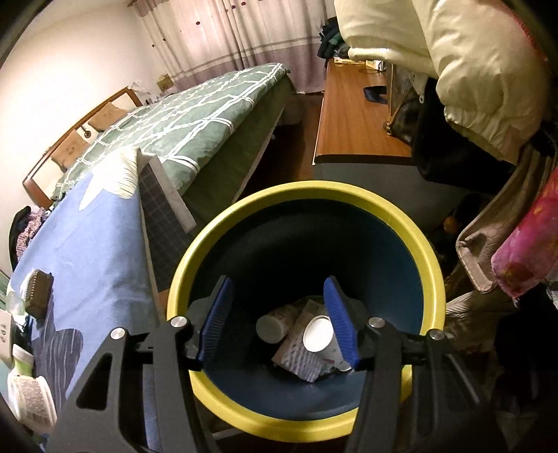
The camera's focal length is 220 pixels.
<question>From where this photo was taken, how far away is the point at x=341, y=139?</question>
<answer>roughly 49.8 cm</answer>
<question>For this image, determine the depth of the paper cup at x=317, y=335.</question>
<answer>roughly 25.4 cm</answer>
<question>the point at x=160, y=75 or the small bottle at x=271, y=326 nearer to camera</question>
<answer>the small bottle at x=271, y=326</answer>
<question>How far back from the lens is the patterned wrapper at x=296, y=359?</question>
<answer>roughly 27.0 cm</answer>
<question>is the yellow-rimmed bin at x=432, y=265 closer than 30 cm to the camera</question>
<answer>yes</answer>
